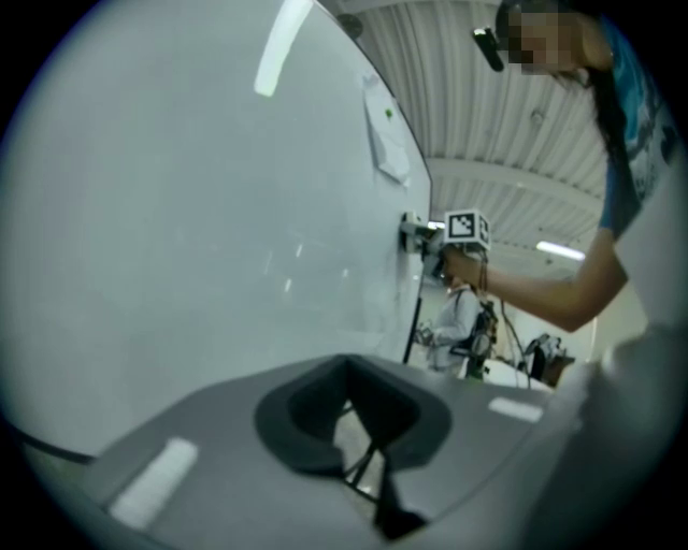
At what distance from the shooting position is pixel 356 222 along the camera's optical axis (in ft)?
0.831

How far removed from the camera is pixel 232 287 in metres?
0.129

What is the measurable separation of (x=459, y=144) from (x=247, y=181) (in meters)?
2.211

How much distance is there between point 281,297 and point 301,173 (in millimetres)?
144

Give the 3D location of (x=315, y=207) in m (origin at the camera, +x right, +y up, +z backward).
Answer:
(-0.037, 0.083, -0.191)

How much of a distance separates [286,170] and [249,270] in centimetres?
11.4

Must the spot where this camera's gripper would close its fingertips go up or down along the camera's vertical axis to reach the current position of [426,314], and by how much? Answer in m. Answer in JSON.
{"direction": "down", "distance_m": 1.095}

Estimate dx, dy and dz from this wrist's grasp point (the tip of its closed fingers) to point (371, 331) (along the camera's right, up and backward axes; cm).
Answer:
(4.5, -6.5, -21.4)

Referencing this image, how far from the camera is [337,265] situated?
0.751 feet

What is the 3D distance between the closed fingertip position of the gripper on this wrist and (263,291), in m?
0.106

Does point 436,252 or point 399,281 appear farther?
point 399,281

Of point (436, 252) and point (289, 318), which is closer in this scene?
point (289, 318)

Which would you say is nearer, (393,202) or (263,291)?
(263,291)

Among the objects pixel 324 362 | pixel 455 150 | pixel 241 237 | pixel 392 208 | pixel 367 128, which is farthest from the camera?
pixel 455 150

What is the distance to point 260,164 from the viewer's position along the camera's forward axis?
132mm

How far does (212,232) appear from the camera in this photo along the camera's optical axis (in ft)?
0.365

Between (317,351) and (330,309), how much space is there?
63 mm

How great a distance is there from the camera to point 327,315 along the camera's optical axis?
22.2 centimetres

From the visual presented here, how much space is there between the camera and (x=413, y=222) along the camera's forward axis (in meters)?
0.383

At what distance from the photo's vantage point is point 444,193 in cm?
209.7

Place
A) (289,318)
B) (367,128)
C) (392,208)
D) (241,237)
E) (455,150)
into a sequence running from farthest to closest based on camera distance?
(455,150), (392,208), (367,128), (289,318), (241,237)

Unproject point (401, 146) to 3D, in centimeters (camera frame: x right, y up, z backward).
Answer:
(15.9, 36.5, -37.9)

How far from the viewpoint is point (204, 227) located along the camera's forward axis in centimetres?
10.6

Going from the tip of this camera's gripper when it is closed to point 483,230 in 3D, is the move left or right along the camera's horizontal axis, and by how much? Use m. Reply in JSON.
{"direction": "right", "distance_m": 0.254}

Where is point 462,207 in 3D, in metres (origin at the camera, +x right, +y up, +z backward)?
(1.932, 1.100, -2.228)

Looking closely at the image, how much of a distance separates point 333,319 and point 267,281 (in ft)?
0.383

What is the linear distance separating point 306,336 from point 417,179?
0.597 metres
